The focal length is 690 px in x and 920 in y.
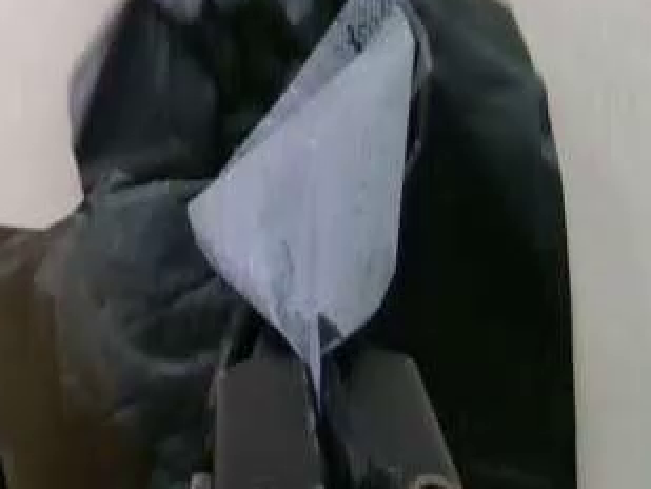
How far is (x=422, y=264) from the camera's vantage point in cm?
40.9

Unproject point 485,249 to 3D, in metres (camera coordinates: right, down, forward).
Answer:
(0.087, 0.003, 0.397)

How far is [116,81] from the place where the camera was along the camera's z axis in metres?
0.41

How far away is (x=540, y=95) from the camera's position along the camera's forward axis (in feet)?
1.22

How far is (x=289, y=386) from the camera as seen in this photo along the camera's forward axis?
11.6 cm

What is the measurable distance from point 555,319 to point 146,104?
0.832 feet

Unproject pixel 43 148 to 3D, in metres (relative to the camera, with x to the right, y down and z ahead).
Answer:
(-0.201, -0.052, 0.471)

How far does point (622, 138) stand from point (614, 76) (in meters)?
0.03

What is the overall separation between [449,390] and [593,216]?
11.6 centimetres

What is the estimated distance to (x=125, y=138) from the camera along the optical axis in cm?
42.0

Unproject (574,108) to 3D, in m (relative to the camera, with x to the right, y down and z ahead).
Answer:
(0.139, -0.057, 0.420)

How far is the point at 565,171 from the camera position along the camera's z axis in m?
0.43

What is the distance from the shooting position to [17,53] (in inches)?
17.71

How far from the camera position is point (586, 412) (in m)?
0.48

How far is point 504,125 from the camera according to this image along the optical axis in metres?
0.38
